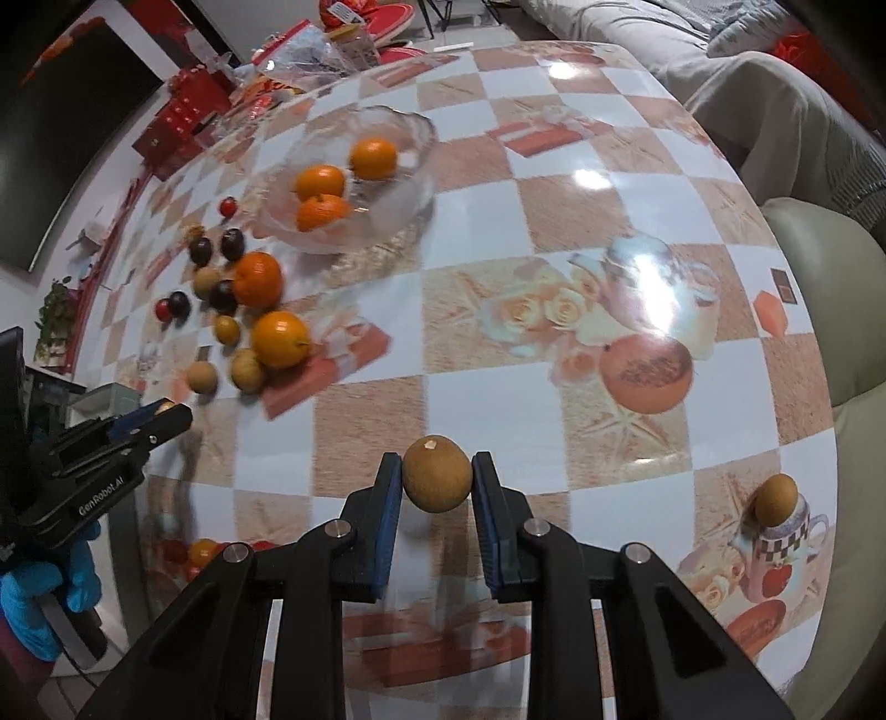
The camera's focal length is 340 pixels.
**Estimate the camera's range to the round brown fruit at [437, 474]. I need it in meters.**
Approx. 0.101 m.

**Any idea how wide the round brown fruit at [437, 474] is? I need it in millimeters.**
Approx. 22 mm.

